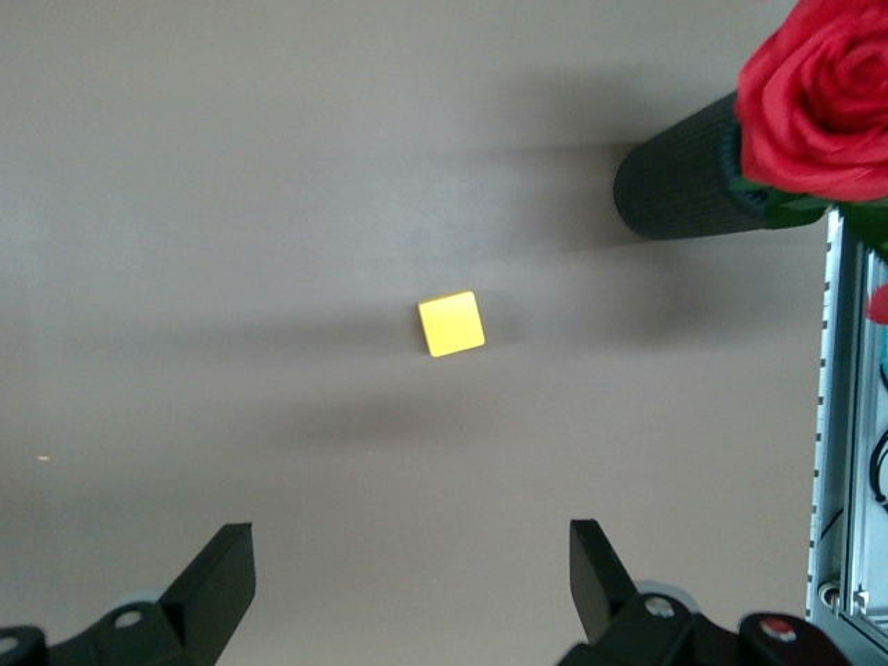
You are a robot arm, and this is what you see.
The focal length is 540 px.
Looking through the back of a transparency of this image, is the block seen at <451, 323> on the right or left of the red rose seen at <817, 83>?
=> Right.
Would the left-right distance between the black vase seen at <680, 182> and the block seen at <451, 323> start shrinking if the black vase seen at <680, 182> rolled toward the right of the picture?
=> No.
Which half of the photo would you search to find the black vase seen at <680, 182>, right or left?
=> Right.
